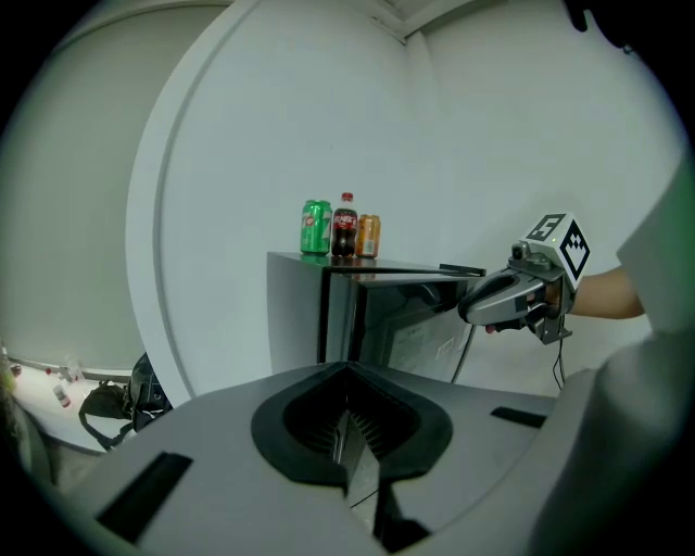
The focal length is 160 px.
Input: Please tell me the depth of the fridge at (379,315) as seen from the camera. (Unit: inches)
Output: ~4.7 in
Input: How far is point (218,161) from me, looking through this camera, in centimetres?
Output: ~31.7 cm
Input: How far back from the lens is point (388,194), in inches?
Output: ~24.1 in
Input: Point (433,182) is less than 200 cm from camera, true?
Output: yep
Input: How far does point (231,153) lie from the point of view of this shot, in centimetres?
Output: ~32.8 cm
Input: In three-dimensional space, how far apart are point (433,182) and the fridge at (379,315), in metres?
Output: ~0.819 m
